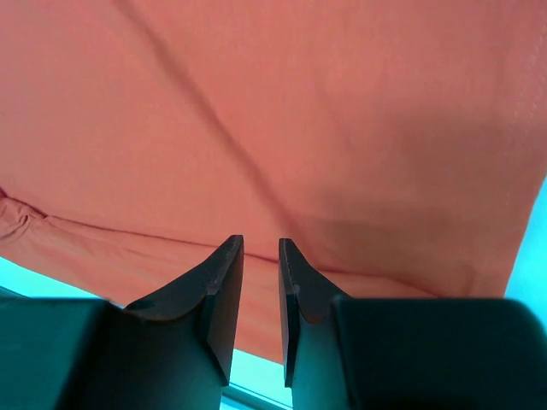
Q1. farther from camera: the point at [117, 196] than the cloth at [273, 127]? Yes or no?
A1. yes

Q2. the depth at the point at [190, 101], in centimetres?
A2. around 22.0 centimetres

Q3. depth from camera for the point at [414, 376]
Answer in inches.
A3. around 1.2 inches

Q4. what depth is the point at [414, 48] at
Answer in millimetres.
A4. around 159 millimetres

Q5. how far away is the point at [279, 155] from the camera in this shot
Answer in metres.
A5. around 0.210 metres

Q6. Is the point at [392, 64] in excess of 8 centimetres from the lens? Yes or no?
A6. yes

